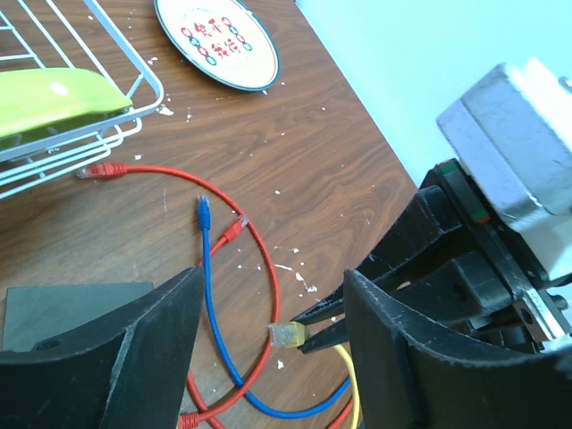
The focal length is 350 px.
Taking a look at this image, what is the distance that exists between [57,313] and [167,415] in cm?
19.9

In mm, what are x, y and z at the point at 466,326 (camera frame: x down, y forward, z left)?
(52, 165, -84)

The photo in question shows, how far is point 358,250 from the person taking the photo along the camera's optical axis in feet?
1.762

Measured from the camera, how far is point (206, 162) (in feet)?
1.383

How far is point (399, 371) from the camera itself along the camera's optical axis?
7.3 cm

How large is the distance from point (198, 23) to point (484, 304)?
0.534 meters

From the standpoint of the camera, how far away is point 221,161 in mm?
437

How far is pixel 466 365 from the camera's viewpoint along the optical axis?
1.81 inches

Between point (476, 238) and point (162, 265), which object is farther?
point (162, 265)

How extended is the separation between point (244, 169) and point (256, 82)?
0.480ft

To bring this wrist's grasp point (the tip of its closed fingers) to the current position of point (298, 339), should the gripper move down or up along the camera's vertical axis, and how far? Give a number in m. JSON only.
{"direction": "down", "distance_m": 0.043}

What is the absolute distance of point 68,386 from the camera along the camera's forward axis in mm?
56

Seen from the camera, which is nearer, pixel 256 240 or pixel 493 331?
pixel 493 331

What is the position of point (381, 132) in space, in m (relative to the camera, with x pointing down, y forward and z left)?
(-0.182, 0.747, -0.192)

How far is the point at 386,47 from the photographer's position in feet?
2.391

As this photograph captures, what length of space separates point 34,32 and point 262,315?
0.372 meters

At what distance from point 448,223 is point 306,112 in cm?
49.5

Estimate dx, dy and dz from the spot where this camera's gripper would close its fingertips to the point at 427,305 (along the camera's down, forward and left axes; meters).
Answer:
(0.014, 0.002, -0.067)

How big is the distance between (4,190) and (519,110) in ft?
1.145

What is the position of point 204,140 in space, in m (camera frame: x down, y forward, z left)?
(-0.095, 0.431, 0.109)

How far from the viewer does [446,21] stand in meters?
0.651

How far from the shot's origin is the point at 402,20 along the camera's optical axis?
69.1 cm

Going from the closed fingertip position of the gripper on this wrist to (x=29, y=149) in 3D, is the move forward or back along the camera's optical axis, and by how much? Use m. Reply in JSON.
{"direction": "forward", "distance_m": 0.055}

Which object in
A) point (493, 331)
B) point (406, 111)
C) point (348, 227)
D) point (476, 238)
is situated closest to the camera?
point (476, 238)

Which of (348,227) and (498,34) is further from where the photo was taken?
(498,34)

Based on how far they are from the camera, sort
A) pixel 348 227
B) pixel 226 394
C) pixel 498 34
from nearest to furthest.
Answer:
pixel 226 394 < pixel 348 227 < pixel 498 34

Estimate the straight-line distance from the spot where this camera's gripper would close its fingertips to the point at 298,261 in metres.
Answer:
0.303
